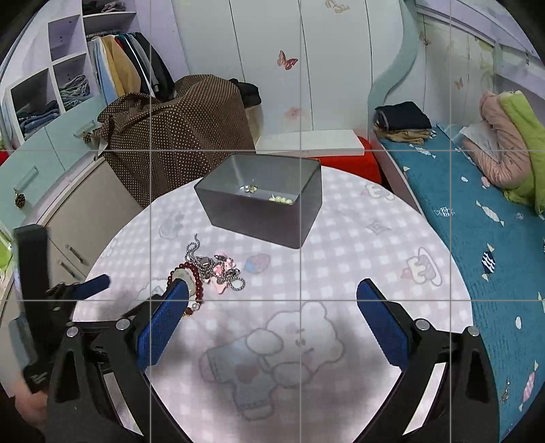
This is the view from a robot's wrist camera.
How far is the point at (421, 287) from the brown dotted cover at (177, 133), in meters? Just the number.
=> 0.722
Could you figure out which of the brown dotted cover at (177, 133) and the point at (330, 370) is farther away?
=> brown dotted cover at (177, 133)
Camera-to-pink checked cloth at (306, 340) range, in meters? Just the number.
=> 0.167
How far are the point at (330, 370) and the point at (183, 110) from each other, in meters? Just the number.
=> 0.740
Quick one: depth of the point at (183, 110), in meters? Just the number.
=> 0.577
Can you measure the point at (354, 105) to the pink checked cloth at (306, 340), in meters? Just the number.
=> 1.355
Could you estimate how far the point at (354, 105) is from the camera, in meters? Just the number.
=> 1.111
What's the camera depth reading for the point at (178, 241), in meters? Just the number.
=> 0.290
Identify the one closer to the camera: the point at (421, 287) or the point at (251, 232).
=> point at (421, 287)
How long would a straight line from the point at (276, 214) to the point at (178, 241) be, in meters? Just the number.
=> 0.165
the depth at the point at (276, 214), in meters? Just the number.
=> 0.216
